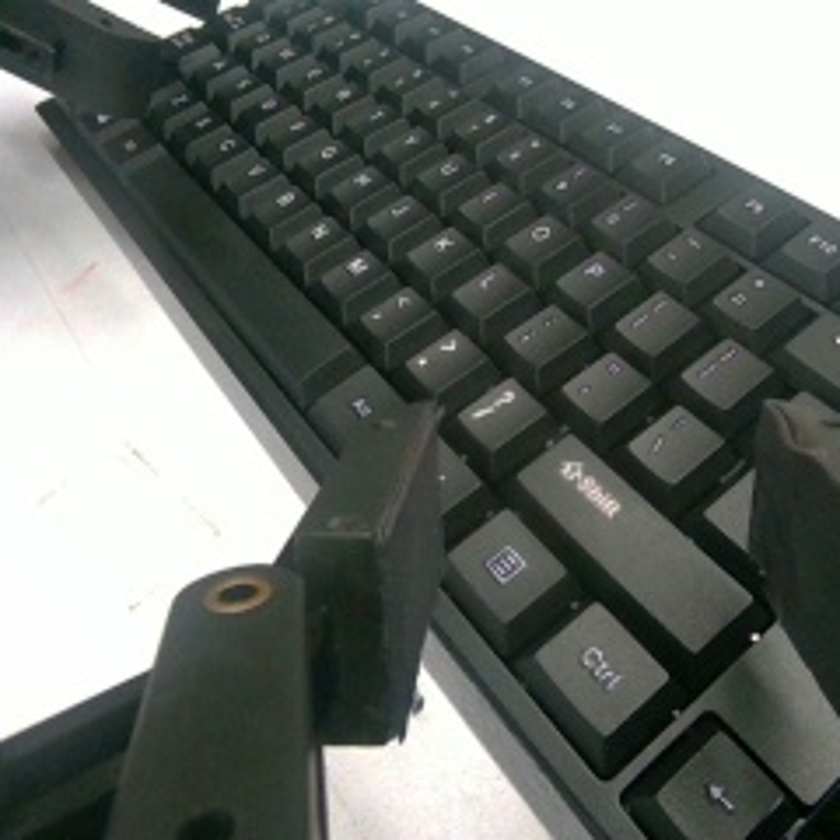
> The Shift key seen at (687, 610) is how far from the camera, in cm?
12.2
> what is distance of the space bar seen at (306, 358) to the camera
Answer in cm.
16.7
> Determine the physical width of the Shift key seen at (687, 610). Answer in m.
0.017
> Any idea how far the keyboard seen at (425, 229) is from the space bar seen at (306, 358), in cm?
4.6
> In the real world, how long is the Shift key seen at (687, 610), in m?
0.047
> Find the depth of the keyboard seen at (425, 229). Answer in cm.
18.8
